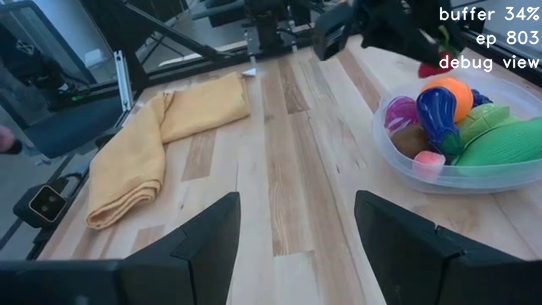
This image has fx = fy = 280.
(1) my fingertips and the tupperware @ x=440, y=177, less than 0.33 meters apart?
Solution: Yep
